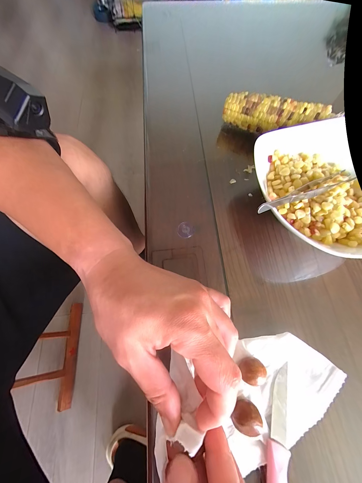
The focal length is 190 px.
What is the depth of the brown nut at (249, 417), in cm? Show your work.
Edge pixels: (246, 399), (247, 436)
Real size ≈ 3.2 cm
Apparent size = √((247 − 246)² + (436 − 399)²) = 37 px
Depth = focal length × real size / apparent size = 190 × 3.2 / 37 = 16.4 cm
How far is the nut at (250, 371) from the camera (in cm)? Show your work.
Edge pixels: (252, 356), (252, 386)
Real size ≈ 2.7 cm
Apparent size = 386 − 356 = 30 px
Depth = focal length × real size / apparent size = 190 × 2.7 / 30 = 17.1 cm
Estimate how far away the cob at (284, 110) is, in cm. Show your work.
Edge pixels: (224, 100), (332, 117)
Real size ≈ 16.3 cm
Apparent size = √((332 − 224)² + (117 − 100)²) = 109 px
Depth = focal length × real size / apparent size = 190 × 16.3 / 109 = 28.4 cm
